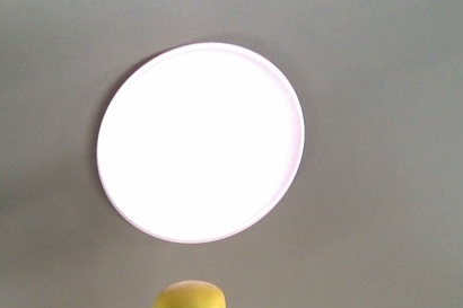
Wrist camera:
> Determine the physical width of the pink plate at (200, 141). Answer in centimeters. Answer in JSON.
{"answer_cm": 19.7}
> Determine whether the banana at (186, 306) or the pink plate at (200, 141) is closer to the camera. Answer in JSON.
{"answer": "banana"}
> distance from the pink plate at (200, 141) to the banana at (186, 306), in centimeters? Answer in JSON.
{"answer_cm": 26.4}
